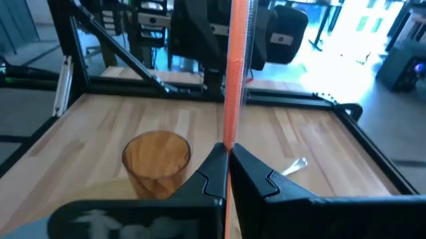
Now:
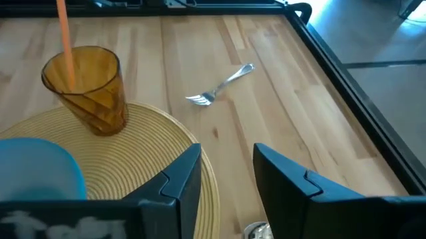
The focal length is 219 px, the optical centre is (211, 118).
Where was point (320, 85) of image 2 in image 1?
[384, 191]
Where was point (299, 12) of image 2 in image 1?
[349, 111]
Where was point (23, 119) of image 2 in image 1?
[85, 188]
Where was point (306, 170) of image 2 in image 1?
on the gripper
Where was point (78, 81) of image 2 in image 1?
[147, 162]
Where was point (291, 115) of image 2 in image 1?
hidden
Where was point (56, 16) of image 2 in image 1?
[130, 96]
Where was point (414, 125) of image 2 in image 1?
out of view
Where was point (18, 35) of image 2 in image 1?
[98, 109]
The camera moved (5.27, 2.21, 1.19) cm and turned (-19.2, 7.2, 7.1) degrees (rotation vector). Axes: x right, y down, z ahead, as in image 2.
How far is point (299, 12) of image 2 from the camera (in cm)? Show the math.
Match in image 1: (349, 111)
Lens distortion: small
Corrected for the turn = (349, 111) rotated by (19.2, -7.2, -7.1) degrees = (316, 21)
Disparity in x = 316 − 299 = 17 px
Pixels from centre = 316 − 211 = 105 px
Depth = (focal length × move right − pixels from centre × move ahead) ÷ disparity = (219 × 5.27 − 105 × 1.19) ÷ 17 = (1154.13 − 124.95) ÷ 17 = 1029.18 ÷ 17 = 60.5 cm
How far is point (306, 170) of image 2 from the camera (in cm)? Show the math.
Match in image 1: it moves with the camera, so can't triangulate
Depth by eye ≈ 7.6 cm
